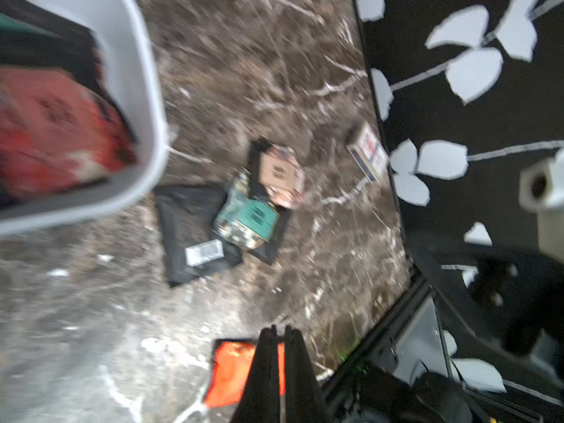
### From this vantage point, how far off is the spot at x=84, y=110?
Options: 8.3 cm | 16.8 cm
16.8 cm

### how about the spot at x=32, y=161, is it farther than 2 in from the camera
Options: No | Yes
Yes

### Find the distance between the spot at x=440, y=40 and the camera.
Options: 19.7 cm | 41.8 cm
41.8 cm

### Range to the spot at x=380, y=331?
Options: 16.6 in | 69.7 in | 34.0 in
16.6 in

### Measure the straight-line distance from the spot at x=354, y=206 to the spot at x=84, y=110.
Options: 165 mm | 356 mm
356 mm

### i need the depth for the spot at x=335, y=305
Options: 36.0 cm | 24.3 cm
36.0 cm

